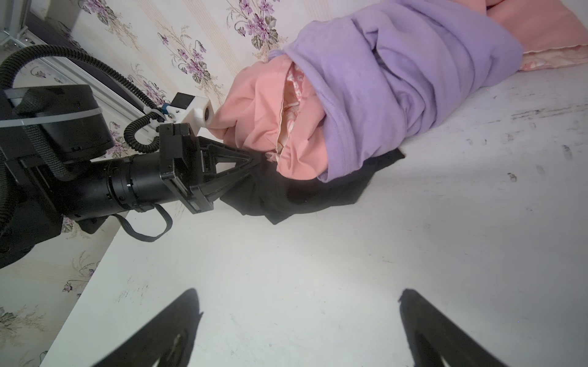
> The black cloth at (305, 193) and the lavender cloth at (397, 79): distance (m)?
~0.14 m
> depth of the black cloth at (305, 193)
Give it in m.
~0.24 m
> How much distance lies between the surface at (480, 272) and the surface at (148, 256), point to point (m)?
~0.54 m
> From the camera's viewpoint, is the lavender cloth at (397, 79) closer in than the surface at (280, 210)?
yep
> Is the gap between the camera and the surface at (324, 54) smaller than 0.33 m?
yep
